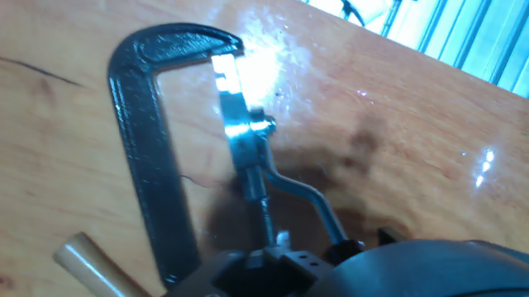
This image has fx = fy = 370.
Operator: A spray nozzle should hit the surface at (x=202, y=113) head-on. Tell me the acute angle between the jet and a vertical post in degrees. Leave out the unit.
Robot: 0
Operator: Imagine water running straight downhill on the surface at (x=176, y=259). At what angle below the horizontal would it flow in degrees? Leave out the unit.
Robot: 3
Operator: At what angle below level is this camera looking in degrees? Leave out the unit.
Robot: 84
